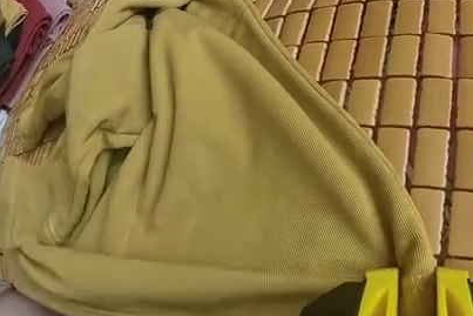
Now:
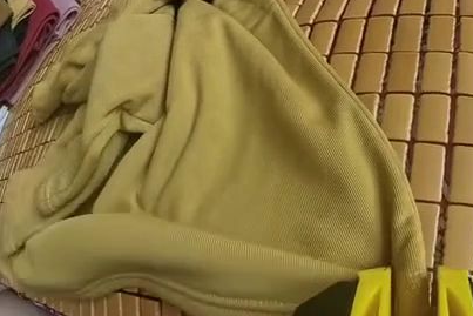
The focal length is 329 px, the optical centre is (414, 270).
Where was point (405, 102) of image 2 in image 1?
[371, 87]
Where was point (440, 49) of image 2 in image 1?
[407, 32]
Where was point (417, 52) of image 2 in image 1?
[384, 36]
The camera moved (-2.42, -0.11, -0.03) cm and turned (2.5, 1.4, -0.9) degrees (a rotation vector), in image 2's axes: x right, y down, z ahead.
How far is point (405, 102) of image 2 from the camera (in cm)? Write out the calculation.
In image 1: (371, 87)
Lens distortion: too large to triangulate
Estimated depth ≈ 19.1 cm
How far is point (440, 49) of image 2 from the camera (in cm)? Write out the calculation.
In image 1: (407, 32)
Lens distortion: too large to triangulate
Estimated depth ≈ 19.5 cm
